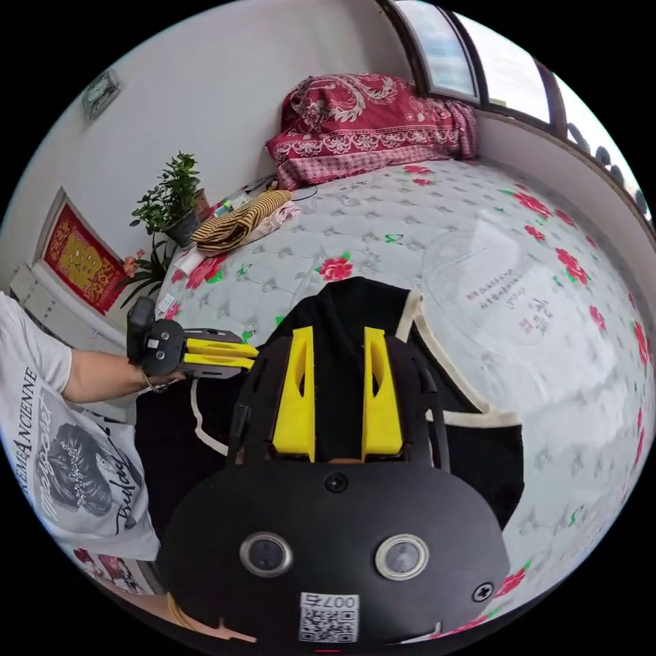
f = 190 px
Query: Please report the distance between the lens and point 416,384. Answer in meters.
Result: ~0.077 m
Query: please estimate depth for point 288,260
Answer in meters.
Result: ~0.413 m
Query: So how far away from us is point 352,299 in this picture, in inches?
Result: ~11.5 in
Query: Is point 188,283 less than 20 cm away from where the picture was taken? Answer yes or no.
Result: no
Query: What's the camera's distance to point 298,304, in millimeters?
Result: ~308 mm
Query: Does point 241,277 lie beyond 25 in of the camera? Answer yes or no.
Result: no
